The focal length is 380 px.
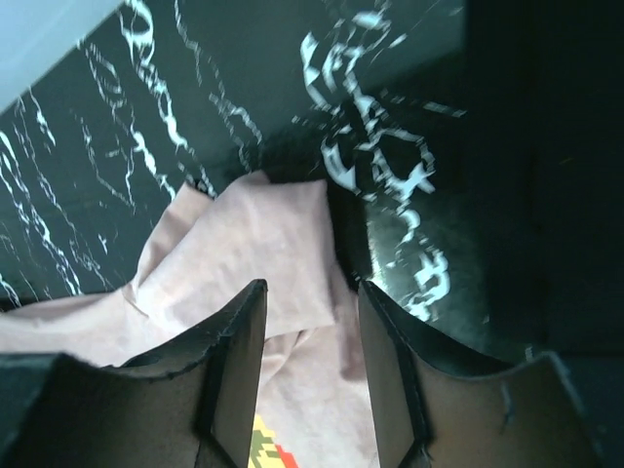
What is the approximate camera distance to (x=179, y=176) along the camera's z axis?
0.832 feet

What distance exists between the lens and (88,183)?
0.299 meters

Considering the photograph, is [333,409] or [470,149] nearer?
[470,149]

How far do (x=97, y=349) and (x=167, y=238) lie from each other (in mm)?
191

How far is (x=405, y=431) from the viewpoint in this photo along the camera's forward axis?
0.082 meters

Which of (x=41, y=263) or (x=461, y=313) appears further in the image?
(x=41, y=263)

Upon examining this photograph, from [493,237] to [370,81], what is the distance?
0.091m

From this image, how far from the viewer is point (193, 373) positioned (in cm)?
6.7

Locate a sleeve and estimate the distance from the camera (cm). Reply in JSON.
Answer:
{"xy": [263, 243], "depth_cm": 19.7}

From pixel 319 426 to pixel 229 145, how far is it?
19.7 cm

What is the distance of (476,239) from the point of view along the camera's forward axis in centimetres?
17.8

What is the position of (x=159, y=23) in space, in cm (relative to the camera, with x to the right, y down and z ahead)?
(-9.2, -12.5, 22.1)

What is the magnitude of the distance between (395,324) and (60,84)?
303 millimetres

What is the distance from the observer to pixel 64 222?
13.06 inches

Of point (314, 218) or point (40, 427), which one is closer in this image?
point (40, 427)

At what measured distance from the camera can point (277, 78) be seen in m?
0.200

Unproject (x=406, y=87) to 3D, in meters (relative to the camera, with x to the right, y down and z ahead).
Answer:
(0.041, -0.069, 0.174)

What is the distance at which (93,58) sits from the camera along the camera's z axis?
0.253 metres
